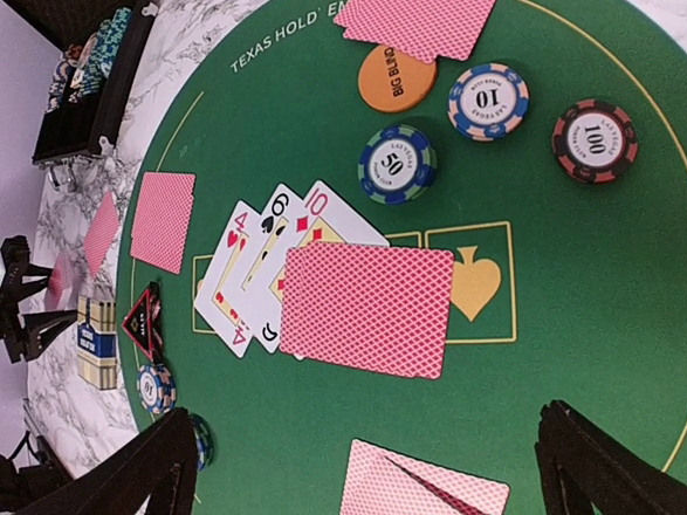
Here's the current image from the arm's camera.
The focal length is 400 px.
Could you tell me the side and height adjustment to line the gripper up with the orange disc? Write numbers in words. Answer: right two centimetres, up seven centimetres
